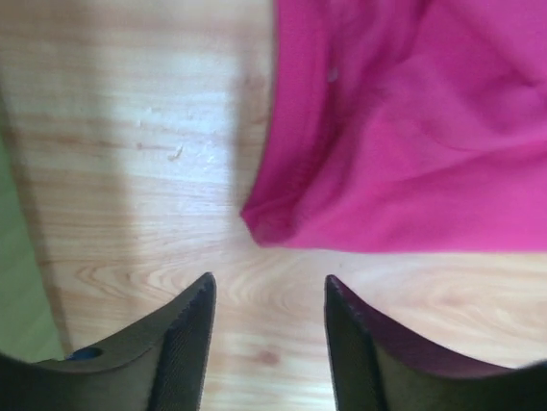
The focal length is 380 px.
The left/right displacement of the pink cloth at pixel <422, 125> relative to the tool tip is 67 mm right.
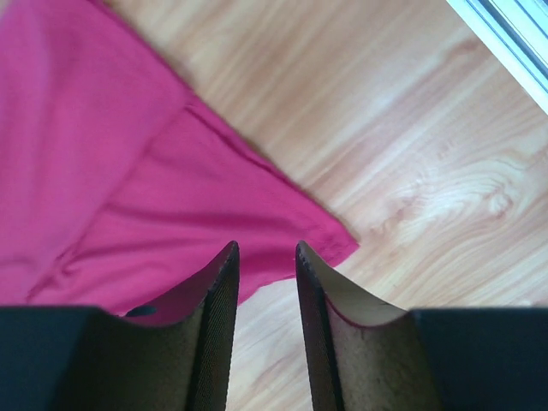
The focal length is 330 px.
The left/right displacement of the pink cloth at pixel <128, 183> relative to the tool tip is 106 mm left.
